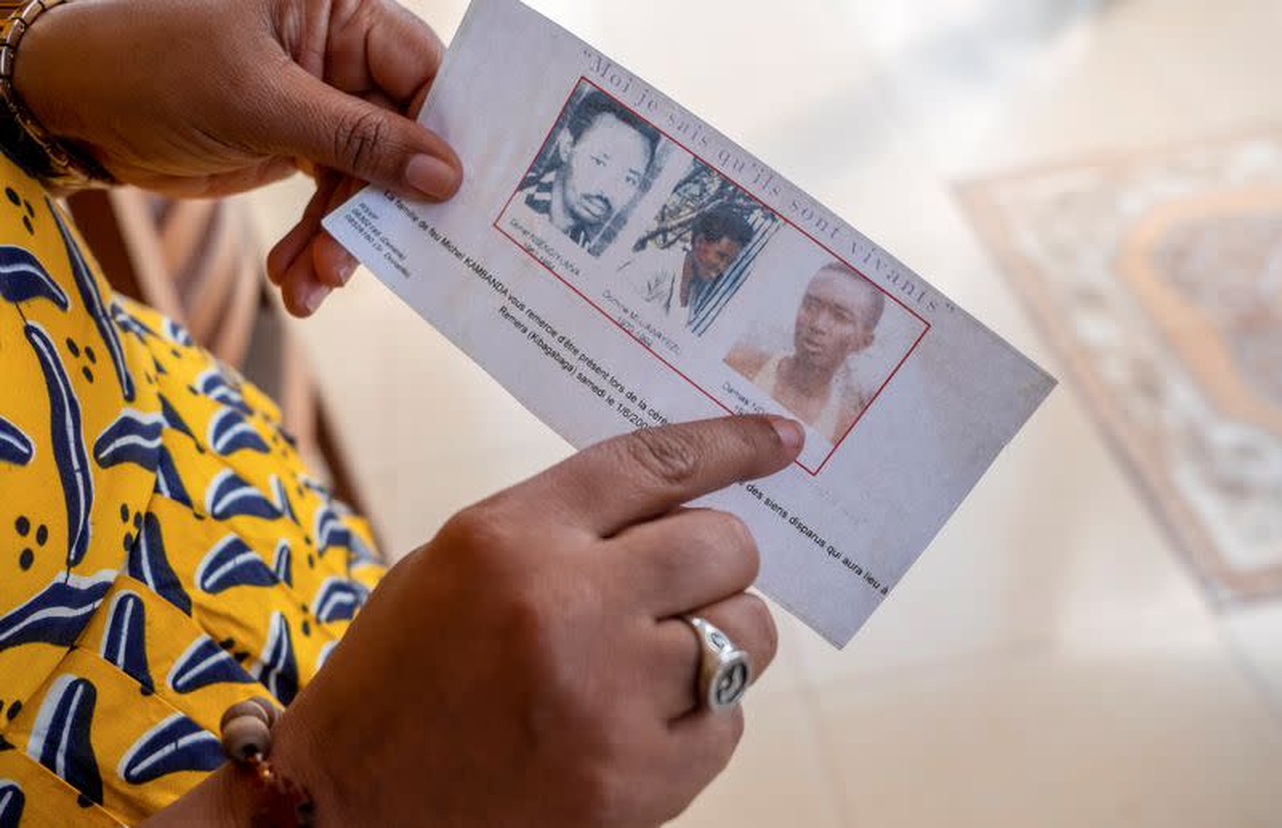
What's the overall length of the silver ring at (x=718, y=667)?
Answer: 2.5 cm
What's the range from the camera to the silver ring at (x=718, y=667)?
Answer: 46.3 cm
